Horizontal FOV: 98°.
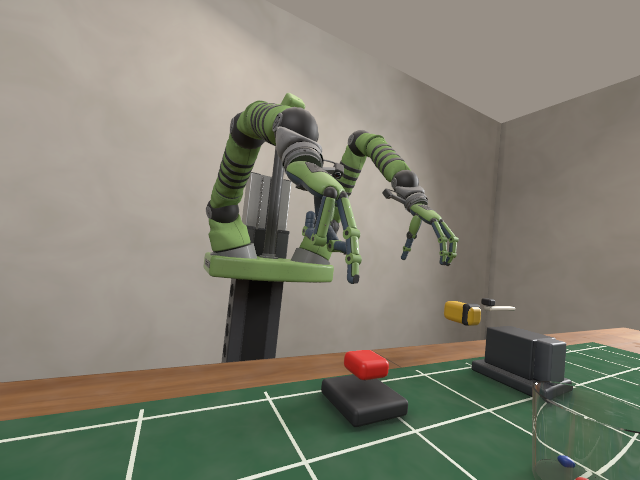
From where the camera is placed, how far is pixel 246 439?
0.298 meters

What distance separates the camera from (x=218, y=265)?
40.14 inches

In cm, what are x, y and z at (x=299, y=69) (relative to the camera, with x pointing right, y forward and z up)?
(-16.9, 228.0, 140.2)

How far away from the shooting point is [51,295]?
159.1 cm

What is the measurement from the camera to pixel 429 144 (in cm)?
298.3

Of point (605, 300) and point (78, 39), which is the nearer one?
point (78, 39)

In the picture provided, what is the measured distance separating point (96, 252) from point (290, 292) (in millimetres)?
1307

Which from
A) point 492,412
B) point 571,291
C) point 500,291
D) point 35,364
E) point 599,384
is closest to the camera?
point 492,412

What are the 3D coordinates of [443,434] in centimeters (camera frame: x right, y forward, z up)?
(15.3, 34.3, -24.0)

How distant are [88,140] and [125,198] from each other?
0.381 metres

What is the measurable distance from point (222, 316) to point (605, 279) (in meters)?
3.394

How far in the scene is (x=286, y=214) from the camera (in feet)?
4.624

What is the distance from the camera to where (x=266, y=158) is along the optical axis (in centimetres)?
216.1

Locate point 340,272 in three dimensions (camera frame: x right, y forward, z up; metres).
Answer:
(0.184, 2.484, -0.291)

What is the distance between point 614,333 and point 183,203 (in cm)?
240.4

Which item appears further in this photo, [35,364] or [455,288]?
[455,288]

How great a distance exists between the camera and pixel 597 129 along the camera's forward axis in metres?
2.728

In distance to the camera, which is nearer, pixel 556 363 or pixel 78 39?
pixel 556 363

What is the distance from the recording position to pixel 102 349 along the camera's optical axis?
170.2cm

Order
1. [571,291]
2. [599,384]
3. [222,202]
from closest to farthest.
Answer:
1. [599,384]
2. [222,202]
3. [571,291]

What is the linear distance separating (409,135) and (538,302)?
2.275 meters

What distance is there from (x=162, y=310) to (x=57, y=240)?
0.704 m

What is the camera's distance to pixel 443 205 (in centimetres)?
309.5
